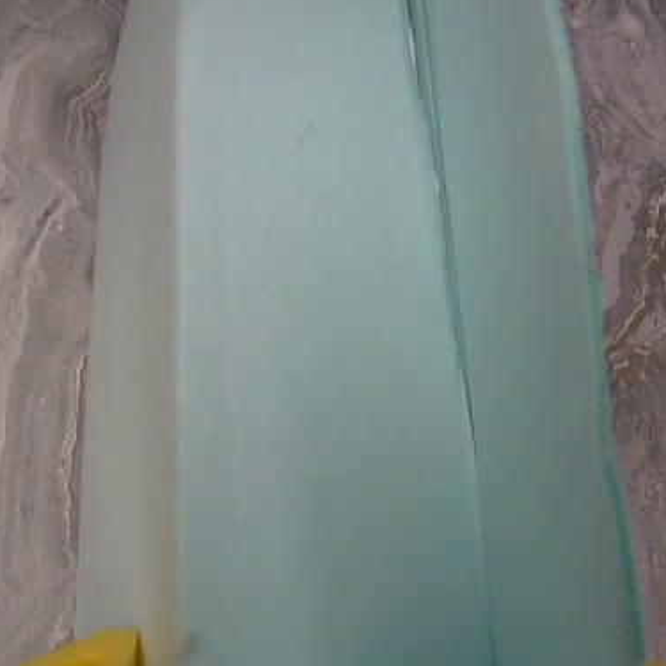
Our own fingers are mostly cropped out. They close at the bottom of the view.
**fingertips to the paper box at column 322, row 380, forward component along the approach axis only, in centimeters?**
0.7 cm

